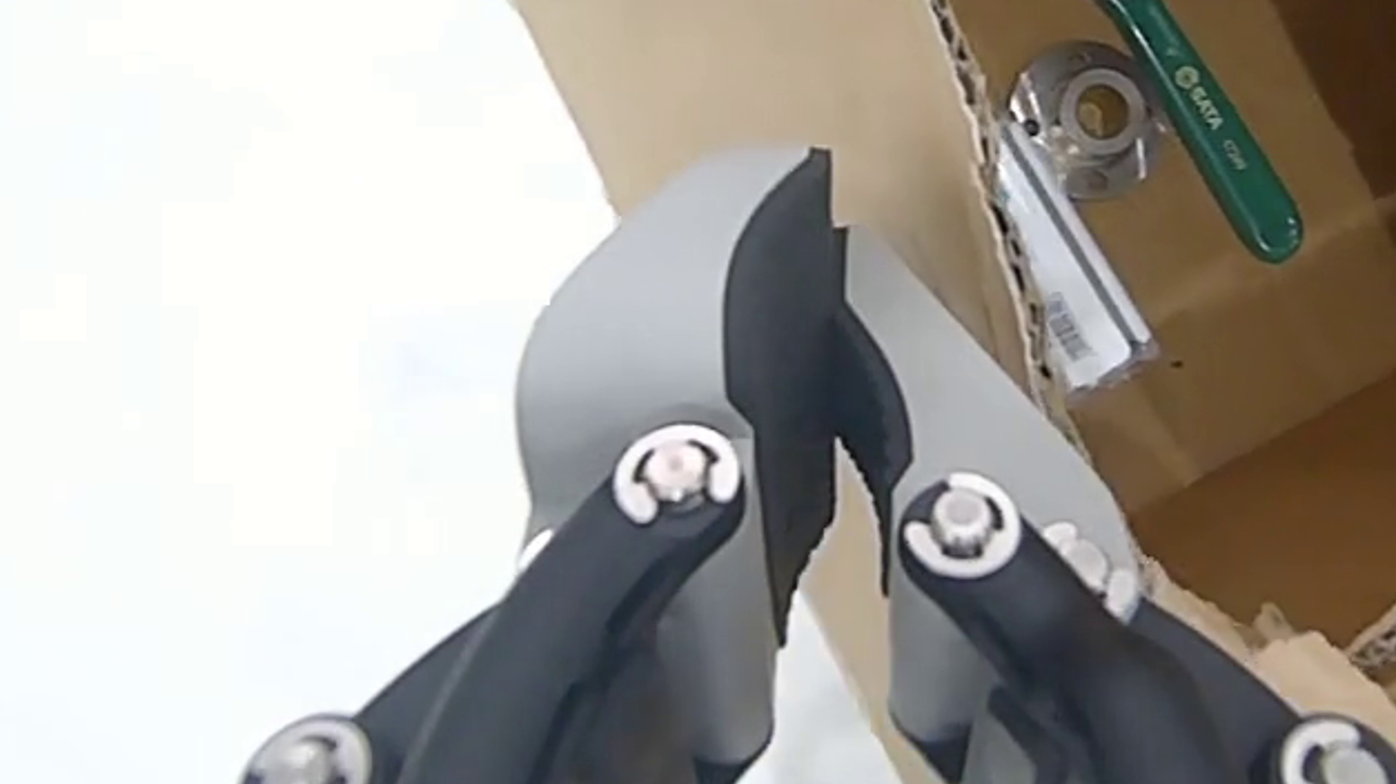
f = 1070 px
Planning a pinch grasp on the small round metal flange: how wide is it? A rough figure will do. Just about 4 centimetres.
camera to the green-handled wrench distance pls
A rough figure will do. Estimated at 37 centimetres.
Compute the norm of the vector from the green-handled wrench at (1172, 87) to the small round metal flange at (1087, 119). A rough figure will do. 3 centimetres or so.
